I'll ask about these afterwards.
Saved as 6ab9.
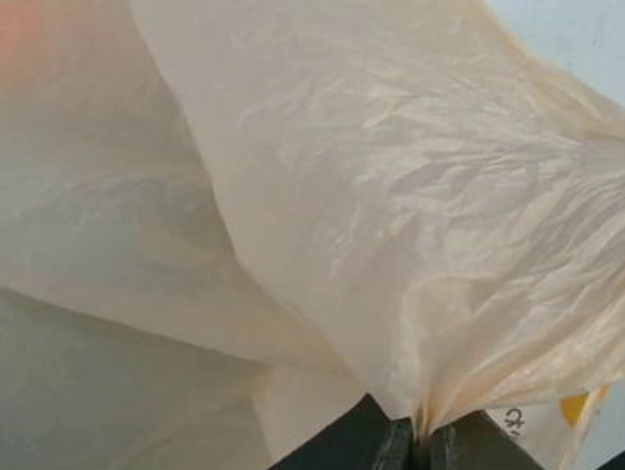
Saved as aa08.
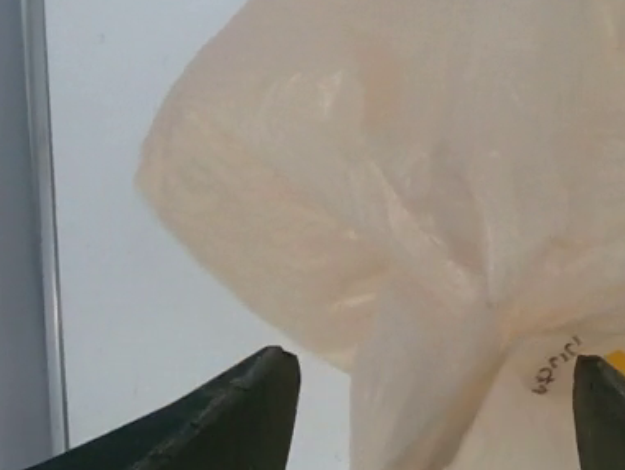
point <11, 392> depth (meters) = 0.521
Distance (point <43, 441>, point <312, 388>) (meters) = 0.215
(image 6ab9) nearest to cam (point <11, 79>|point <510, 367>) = point <510, 367>
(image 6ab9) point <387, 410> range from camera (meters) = 0.105
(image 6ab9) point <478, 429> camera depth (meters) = 0.094
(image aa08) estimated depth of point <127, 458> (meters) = 0.092
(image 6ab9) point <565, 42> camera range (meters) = 0.472
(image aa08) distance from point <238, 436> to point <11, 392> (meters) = 0.451
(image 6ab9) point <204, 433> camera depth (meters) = 0.319
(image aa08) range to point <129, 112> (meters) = 0.502
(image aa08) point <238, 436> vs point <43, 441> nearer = point <238, 436>
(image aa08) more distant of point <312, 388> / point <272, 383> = point <312, 388>
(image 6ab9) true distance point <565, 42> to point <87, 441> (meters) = 0.378
